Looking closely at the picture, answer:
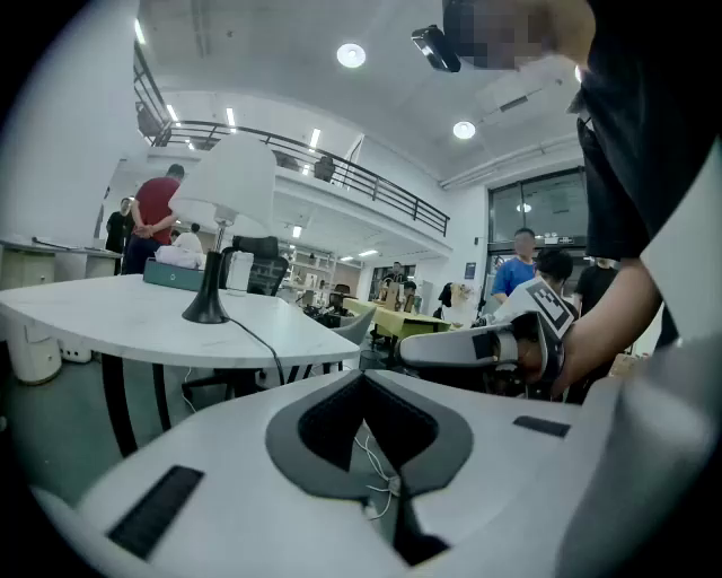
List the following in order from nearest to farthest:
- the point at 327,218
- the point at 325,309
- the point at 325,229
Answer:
the point at 325,309, the point at 327,218, the point at 325,229

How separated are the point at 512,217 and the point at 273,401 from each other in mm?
5506

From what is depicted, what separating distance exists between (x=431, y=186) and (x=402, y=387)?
5.780 meters

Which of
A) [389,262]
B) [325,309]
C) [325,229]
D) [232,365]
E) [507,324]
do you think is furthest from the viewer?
[389,262]

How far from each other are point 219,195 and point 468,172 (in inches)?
221.59

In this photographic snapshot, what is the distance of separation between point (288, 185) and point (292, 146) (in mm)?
1238

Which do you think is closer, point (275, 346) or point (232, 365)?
point (232, 365)

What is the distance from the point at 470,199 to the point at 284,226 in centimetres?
534.8

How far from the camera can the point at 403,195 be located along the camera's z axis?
4.011 metres

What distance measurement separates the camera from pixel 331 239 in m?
4.801

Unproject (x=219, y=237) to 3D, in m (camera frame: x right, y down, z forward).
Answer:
(-0.279, -0.103, 0.272)

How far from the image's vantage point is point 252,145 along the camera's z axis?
0.227 meters

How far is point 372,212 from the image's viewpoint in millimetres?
3561

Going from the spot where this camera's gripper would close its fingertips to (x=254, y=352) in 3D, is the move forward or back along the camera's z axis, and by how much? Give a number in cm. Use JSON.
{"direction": "forward", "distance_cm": 8.9}

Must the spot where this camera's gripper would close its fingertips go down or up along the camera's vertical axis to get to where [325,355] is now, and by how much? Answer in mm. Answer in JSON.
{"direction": "down", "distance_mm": 49}

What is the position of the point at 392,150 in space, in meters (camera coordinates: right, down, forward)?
(0.833, -3.782, 3.852)

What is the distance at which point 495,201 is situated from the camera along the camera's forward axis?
379.2 cm

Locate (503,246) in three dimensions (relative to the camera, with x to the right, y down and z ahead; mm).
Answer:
(3572, -1083, 3496)

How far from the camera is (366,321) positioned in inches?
43.12

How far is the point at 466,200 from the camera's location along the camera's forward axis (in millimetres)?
4217

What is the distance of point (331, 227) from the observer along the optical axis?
4.184m

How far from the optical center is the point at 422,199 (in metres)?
4.327

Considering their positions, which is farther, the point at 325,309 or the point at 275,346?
the point at 325,309

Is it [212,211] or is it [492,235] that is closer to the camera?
[212,211]

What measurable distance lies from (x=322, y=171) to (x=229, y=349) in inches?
161.84

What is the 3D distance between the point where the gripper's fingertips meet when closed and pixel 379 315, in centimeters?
137.7

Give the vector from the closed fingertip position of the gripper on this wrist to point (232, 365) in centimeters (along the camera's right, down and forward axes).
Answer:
(-16.1, 3.7, 5.6)
